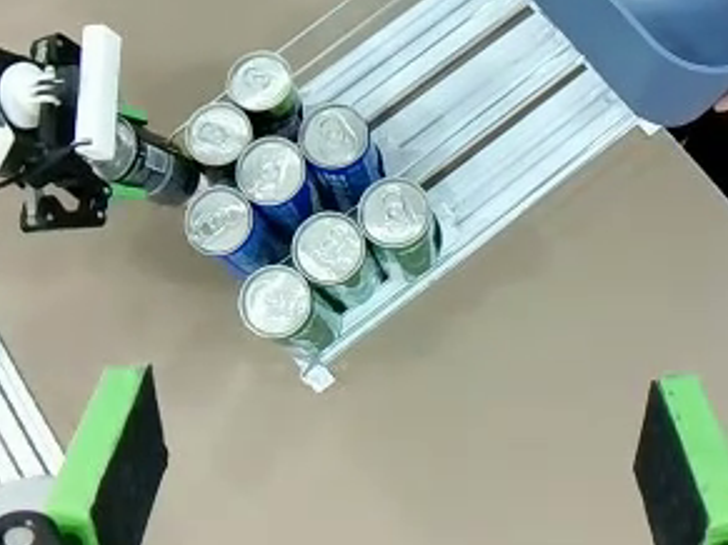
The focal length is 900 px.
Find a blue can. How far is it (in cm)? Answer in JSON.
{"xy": [333, 138], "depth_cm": 65.3}
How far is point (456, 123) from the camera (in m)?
0.790
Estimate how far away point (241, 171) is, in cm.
65.3
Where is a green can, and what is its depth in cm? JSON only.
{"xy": [396, 213], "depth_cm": 63.0}
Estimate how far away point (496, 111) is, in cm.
78.9
